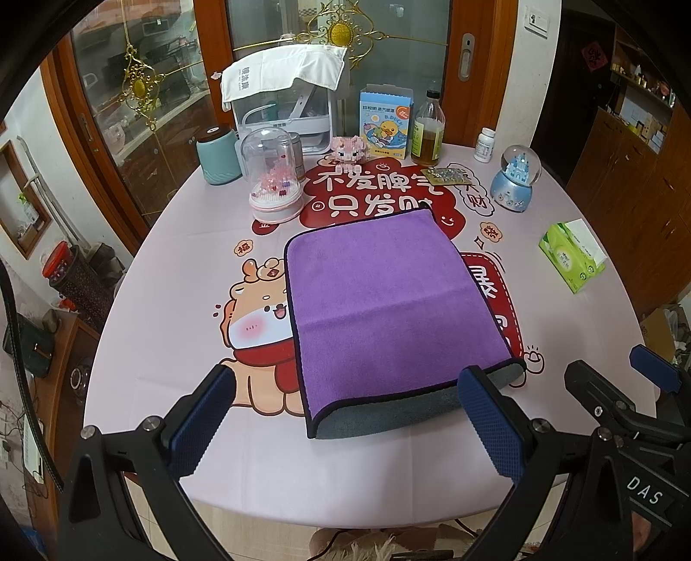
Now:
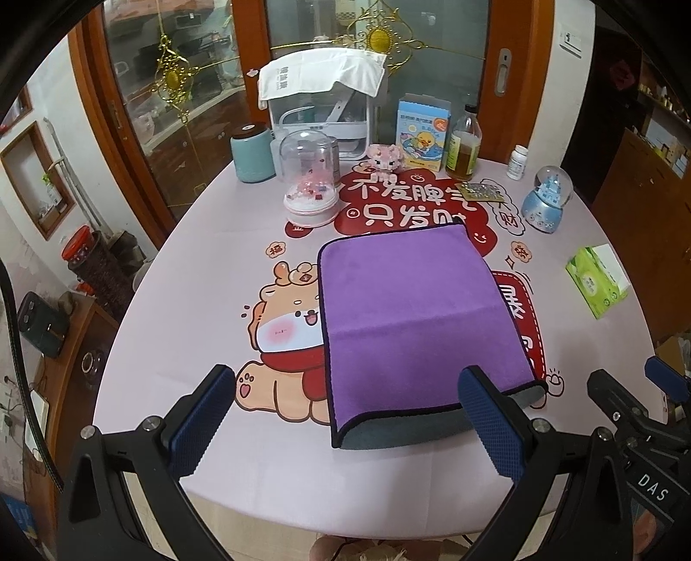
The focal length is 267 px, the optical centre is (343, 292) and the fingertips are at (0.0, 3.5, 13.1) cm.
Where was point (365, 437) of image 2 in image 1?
[340, 426]
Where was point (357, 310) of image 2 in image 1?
[326, 300]
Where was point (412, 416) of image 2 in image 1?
[386, 401]
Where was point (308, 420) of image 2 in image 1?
[283, 412]
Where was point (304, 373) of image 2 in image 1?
[276, 366]
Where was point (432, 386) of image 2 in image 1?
[406, 370]
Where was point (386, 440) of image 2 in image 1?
[361, 427]
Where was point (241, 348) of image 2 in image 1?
[217, 347]
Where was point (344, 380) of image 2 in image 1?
[316, 370]
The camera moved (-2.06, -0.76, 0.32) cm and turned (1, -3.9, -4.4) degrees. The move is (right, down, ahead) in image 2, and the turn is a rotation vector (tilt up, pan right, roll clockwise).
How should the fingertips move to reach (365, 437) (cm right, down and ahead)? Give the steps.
Match in image 1: (340, 426)
Lens distortion: too large to triangulate
Estimated depth ~ 26.2 cm
Right of the camera ~ 2.4 cm
Down from the camera ~ 16.0 cm
Offset = (right, down, depth) - fingertips = (2.4, 16.0, 26.2) - (0.0, 3.5, 13.1) = (2.4, 12.5, 13.1) cm
Between the fingers? no
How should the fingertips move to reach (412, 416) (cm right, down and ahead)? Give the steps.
Match in image 1: (386, 401)
Lens distortion: too large to triangulate
Estimated depth ~ 27.4 cm
Right of the camera ~ 7.9 cm
Down from the camera ~ 14.2 cm
Offset = (right, down, depth) - fingertips = (7.9, 14.2, 27.4) - (0.0, 3.5, 13.1) = (7.9, 10.7, 14.3) cm
Between the fingers? no
